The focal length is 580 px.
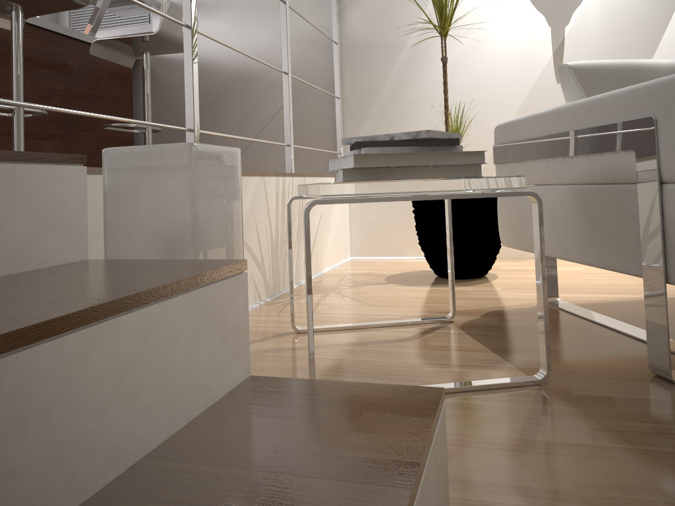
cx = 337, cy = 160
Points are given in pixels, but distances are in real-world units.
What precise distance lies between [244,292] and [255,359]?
66cm

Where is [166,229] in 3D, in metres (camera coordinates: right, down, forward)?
(-0.30, 0.12, 1.00)

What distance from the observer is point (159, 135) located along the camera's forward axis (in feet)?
11.3

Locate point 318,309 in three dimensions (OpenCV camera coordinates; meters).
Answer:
(-0.06, 0.48, 1.85)

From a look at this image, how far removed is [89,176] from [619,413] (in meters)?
1.08

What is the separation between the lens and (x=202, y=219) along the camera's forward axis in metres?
1.01

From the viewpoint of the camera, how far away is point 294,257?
2.30 metres

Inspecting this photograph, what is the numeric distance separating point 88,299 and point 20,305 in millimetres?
54

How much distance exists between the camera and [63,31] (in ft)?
9.46

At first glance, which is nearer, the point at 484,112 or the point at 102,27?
the point at 484,112

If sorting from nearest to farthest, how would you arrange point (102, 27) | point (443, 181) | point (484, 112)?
1. point (443, 181)
2. point (484, 112)
3. point (102, 27)

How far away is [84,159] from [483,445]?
28.4 inches

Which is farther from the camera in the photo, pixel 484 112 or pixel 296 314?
pixel 484 112

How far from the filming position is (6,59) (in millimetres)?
2565

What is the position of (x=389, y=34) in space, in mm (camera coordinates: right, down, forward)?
(278, -670, 3065)

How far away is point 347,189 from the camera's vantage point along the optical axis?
1.06 metres

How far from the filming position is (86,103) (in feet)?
9.97

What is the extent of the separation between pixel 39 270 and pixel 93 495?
34 cm

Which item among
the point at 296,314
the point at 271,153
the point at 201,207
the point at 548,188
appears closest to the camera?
the point at 201,207

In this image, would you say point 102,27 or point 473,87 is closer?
point 473,87

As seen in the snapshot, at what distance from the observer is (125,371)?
514mm

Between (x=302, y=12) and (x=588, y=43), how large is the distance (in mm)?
1488

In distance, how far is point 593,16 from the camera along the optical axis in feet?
9.12
